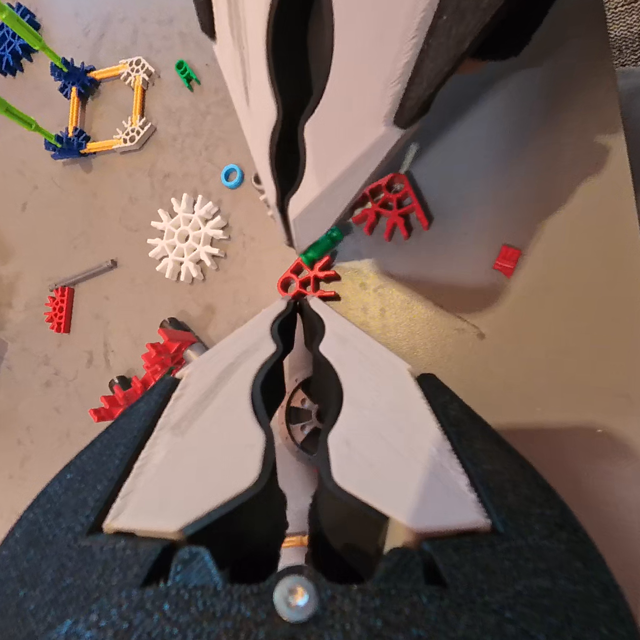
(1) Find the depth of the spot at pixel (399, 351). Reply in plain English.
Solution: Its depth is about 5.7 in.
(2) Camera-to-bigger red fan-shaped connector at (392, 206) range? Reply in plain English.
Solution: 6.0 in from the camera.
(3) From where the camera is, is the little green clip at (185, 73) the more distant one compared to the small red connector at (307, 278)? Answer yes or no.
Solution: Yes
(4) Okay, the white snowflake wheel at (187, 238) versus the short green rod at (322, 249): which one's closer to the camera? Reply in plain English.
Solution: The short green rod, I think.
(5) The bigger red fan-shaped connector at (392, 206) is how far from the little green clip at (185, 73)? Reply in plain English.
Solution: About 4.6 in.
